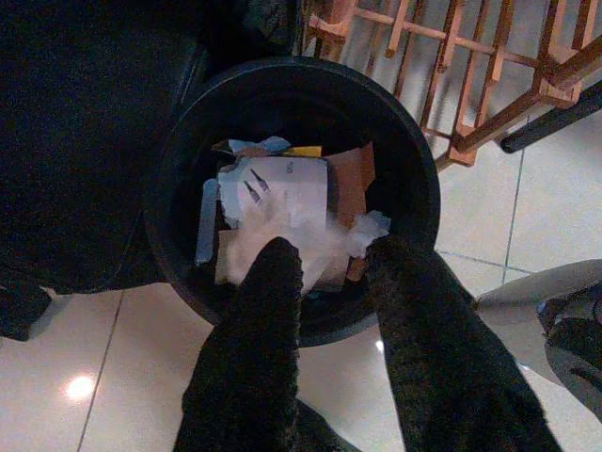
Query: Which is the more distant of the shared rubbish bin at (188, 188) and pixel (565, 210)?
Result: pixel (565, 210)
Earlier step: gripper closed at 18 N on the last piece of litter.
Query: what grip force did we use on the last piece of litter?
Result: 18 N
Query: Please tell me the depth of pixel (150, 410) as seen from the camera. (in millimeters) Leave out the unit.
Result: 538
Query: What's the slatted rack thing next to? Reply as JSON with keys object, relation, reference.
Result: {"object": "slatted rack", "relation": "next to", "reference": "bin"}
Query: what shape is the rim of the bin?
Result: round
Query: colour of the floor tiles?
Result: white / off-white
